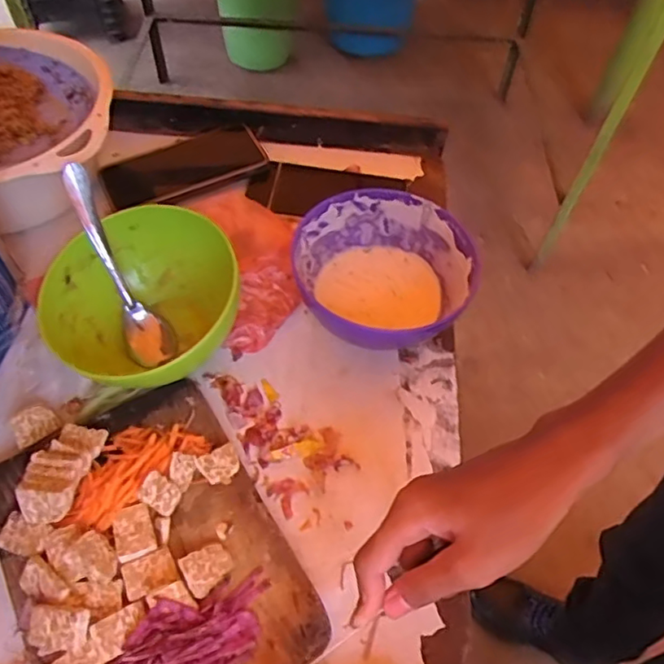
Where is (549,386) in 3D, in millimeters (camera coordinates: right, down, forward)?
(492, 124, 1323)

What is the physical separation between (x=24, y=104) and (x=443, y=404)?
50.4cm

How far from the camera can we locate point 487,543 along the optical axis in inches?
11.81

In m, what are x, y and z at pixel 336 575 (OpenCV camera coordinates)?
(0.003, 0.169, 0.405)

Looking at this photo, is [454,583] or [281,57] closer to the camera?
[454,583]

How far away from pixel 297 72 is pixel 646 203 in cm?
117.6

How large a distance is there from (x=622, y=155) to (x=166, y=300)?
1735 millimetres

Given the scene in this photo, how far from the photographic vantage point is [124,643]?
35.8 cm

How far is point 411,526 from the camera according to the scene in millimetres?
320

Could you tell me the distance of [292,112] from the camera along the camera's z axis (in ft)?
2.09

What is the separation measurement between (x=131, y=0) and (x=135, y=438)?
2.40 meters

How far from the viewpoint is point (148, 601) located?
36.6 cm

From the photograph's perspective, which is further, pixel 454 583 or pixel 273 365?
pixel 273 365

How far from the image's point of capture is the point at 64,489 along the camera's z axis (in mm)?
385

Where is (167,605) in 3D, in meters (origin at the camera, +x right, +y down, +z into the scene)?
(-0.103, 0.171, 0.366)

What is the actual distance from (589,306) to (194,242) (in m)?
1.22

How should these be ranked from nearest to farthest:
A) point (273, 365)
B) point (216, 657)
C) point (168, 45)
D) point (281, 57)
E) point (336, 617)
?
point (216, 657) < point (336, 617) < point (273, 365) < point (168, 45) < point (281, 57)

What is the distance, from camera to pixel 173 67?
199.4 centimetres

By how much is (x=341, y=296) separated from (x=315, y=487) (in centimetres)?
16.4

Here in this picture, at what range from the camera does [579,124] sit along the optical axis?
1629mm

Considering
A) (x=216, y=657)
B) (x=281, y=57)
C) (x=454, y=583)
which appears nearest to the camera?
(x=454, y=583)

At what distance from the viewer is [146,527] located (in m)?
0.40

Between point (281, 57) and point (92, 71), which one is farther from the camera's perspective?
point (281, 57)
